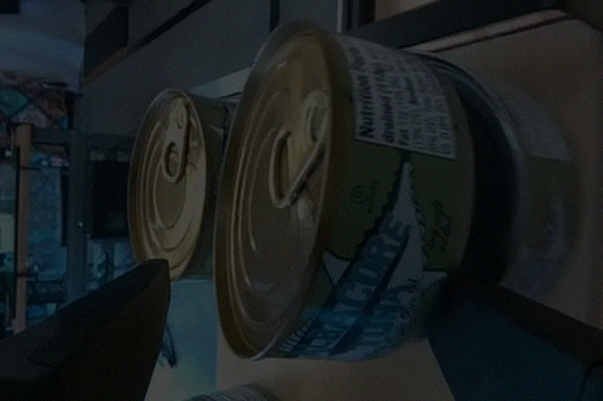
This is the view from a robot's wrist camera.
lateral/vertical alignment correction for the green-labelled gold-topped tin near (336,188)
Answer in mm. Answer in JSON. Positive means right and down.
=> {"right_mm": 6, "down_mm": -29}
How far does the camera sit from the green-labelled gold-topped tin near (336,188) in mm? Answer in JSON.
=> {"result_mm": 87}
